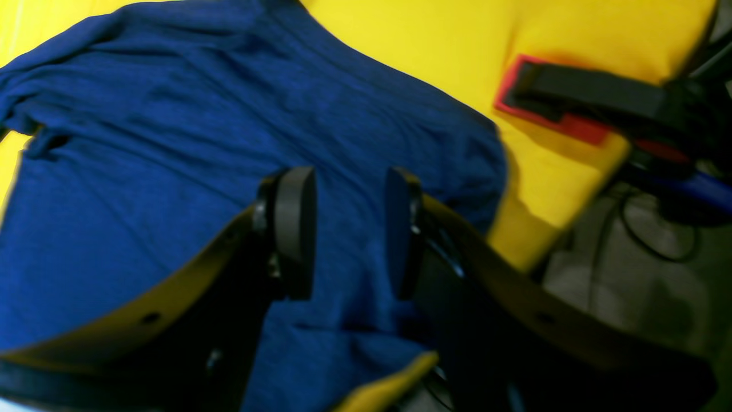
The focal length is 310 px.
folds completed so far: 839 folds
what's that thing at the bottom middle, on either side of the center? a pair of black gripper fingers
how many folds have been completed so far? 839 folds have been completed so far.
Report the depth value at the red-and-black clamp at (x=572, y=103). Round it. 14 cm
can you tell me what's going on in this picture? a black two-fingered gripper is over a rumpled dark blue cloth on a yellow surface, with a black and red device at the upper right and a grey floor with a cable beyond the edge.
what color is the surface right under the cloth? bright yellow
